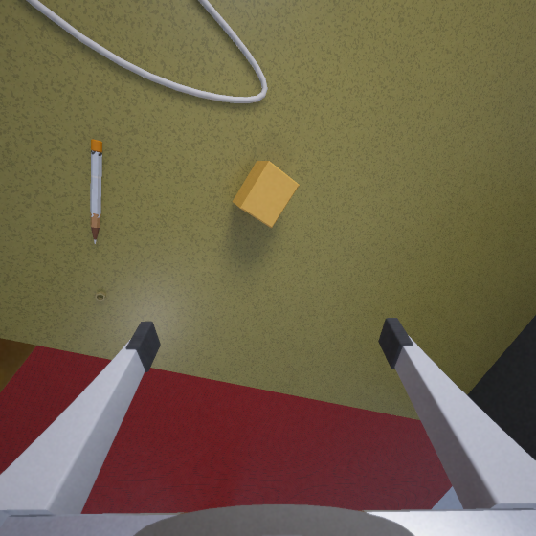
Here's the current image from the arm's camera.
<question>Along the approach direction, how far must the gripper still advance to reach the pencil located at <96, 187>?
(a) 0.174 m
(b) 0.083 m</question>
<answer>a</answer>
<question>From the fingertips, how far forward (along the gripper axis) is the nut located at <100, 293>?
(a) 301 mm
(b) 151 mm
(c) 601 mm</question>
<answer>b</answer>
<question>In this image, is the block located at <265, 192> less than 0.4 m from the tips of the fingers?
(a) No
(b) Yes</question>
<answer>b</answer>
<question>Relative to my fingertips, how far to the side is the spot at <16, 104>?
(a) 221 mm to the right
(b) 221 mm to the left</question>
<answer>b</answer>
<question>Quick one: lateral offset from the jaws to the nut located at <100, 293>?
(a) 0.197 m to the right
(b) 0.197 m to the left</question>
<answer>b</answer>
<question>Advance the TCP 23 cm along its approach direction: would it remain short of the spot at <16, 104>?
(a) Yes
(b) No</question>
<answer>b</answer>
